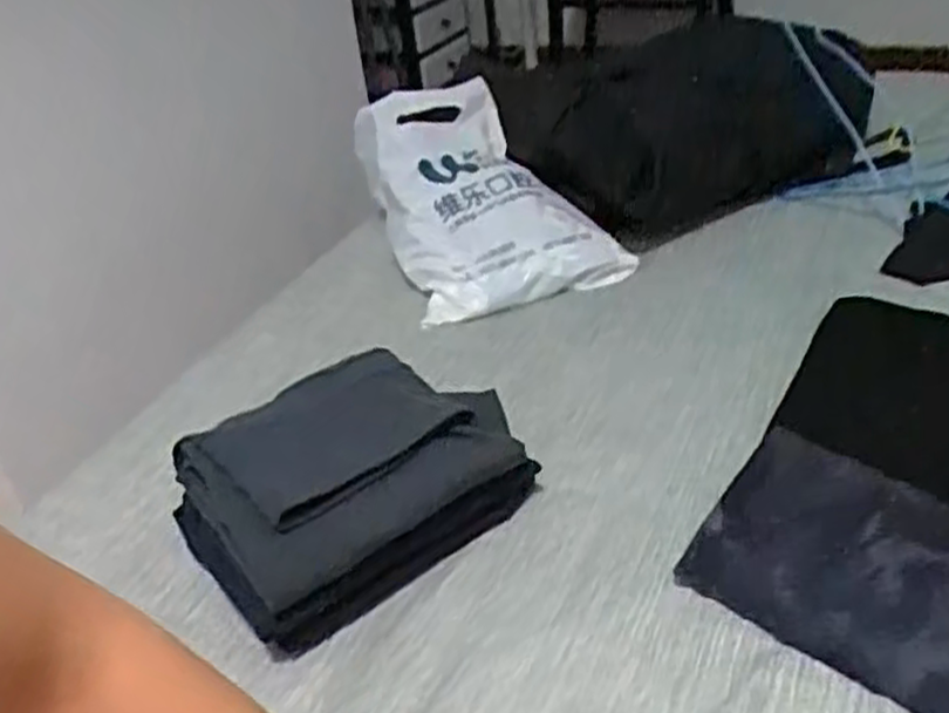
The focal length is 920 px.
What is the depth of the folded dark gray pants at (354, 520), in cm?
65.5
